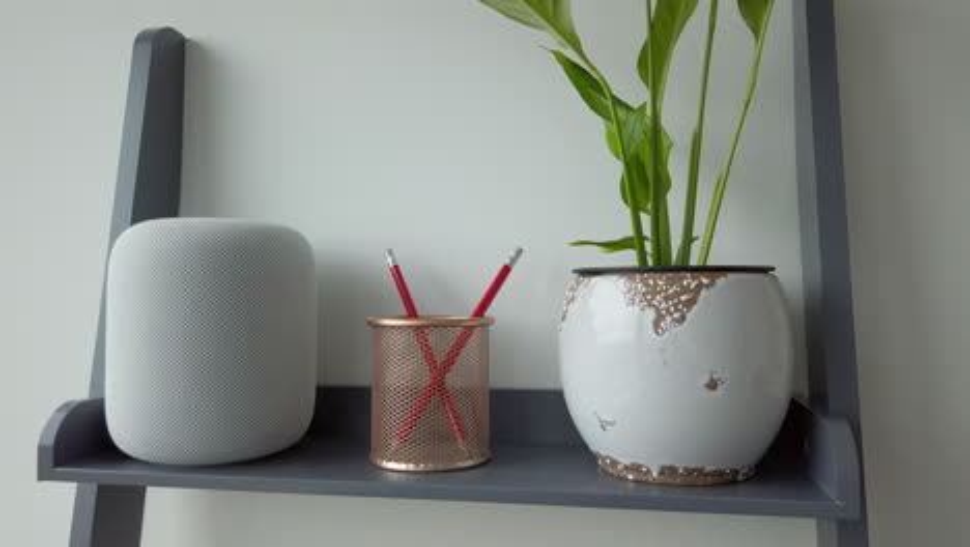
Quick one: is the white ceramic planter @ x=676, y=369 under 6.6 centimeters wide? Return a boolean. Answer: False
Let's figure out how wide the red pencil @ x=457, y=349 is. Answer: 0.7 centimeters wide.
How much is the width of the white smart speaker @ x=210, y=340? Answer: About 14.4 centimeters.
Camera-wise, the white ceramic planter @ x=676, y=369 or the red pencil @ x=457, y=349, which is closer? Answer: The white ceramic planter is closer to the camera.
